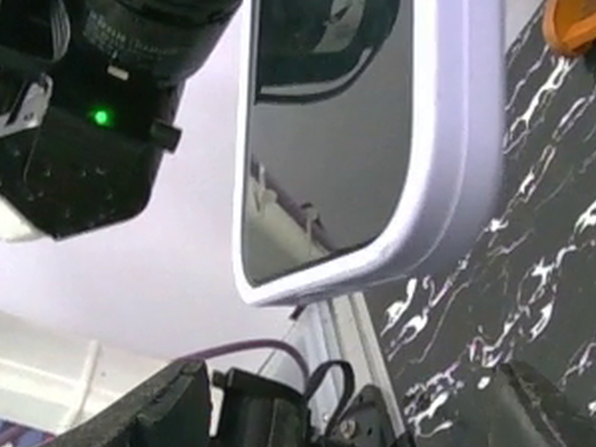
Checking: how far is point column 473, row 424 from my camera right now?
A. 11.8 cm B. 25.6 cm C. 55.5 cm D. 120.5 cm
C
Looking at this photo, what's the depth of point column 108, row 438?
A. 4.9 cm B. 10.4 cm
B
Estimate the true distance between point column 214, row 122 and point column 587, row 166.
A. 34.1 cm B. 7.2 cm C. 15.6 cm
A
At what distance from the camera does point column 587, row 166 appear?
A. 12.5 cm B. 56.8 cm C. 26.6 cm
B
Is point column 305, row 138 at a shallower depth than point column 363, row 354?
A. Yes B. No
A
